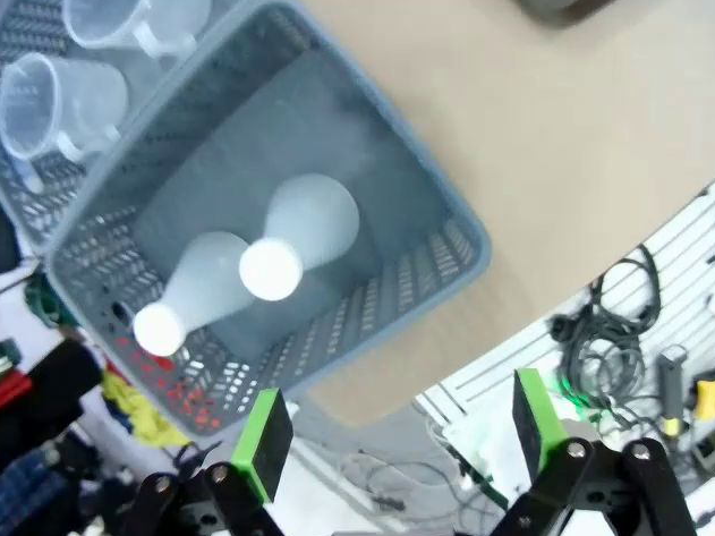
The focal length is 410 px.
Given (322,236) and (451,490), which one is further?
(451,490)

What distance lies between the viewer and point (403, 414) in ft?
4.91

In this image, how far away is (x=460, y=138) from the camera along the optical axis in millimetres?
345

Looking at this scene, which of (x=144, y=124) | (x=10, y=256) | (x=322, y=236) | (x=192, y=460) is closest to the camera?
(x=144, y=124)

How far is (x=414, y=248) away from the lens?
1.219ft

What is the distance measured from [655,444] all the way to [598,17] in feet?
1.24

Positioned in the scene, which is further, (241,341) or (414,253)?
(241,341)

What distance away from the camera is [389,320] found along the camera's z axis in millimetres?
279

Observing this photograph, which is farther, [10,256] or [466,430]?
[10,256]

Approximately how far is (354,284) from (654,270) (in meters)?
0.43

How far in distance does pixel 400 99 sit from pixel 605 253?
24.9 cm

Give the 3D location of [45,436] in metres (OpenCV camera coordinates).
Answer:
(-0.941, 0.502, 0.907)

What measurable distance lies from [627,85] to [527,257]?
0.656 feet

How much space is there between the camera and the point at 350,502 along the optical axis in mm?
1622

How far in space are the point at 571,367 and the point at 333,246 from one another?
1.320ft

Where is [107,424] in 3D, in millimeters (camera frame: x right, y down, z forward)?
(-1333, 823, 1793)

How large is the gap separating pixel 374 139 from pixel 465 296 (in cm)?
17.1

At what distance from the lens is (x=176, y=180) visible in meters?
0.38

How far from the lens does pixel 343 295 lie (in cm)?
39.6

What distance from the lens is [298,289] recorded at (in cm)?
40.0

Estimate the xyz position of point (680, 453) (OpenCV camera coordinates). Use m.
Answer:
(0.636, 0.363, 0.568)

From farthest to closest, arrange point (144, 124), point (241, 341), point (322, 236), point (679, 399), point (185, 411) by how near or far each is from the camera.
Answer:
point (679, 399) > point (241, 341) > point (185, 411) > point (322, 236) > point (144, 124)

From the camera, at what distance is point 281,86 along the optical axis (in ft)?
1.11
